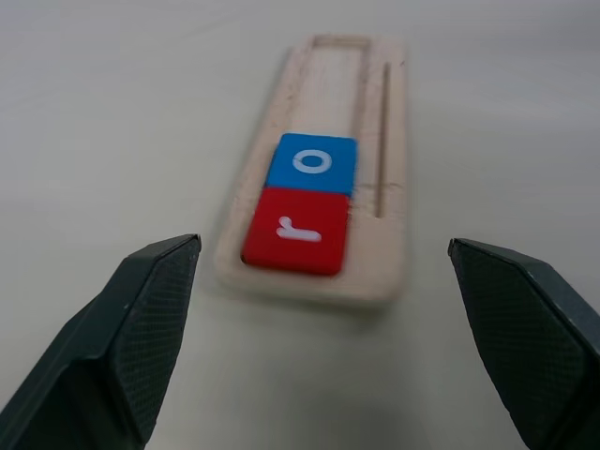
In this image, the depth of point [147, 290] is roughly 67 millimetres.
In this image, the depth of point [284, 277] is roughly 116 millimetres.
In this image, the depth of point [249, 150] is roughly 164 millimetres.
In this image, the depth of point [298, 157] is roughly 146 millimetres.
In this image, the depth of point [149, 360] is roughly 68 millimetres.
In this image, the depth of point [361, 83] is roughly 192 millimetres.
